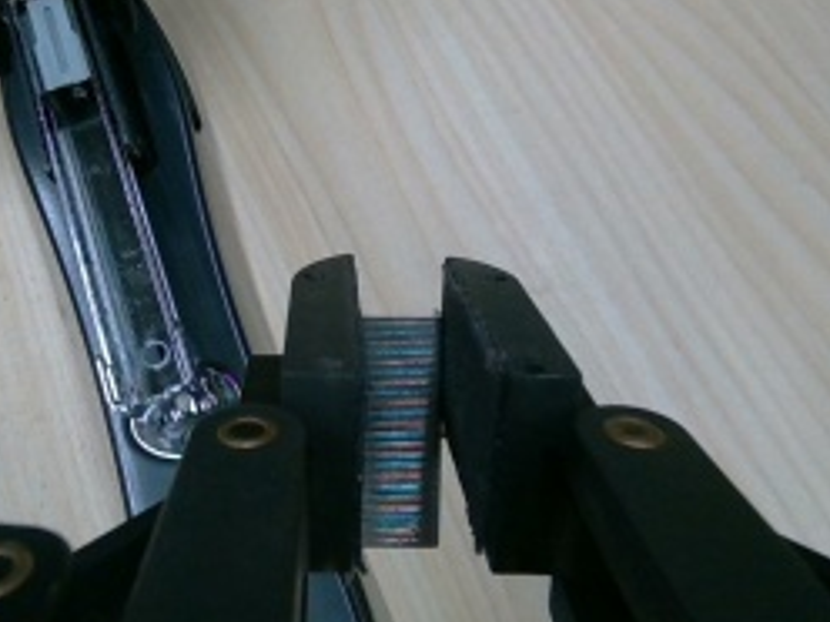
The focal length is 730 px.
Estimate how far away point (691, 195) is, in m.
0.210
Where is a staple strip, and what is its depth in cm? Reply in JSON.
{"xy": [399, 429], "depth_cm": 9.5}
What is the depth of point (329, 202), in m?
0.213
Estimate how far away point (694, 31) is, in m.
0.227
